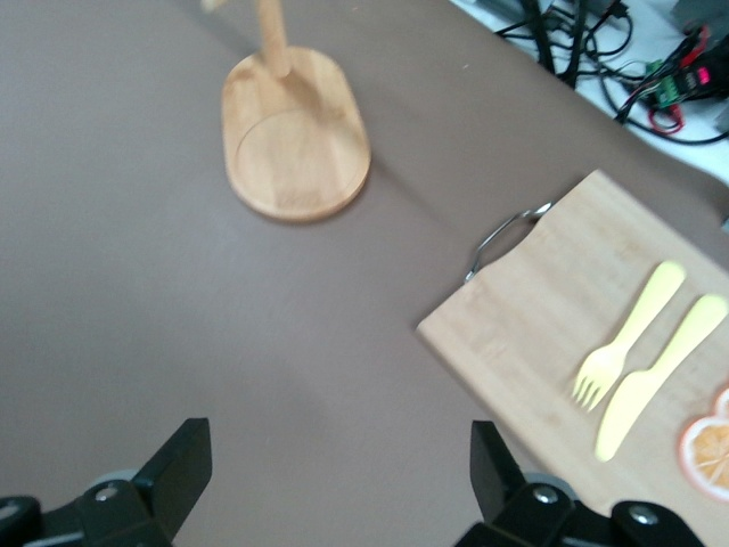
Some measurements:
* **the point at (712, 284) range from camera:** 38 cm
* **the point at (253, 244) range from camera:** 40 cm
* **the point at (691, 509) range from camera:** 31 cm
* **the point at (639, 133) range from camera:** 47 cm
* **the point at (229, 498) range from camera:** 32 cm
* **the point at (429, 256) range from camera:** 40 cm
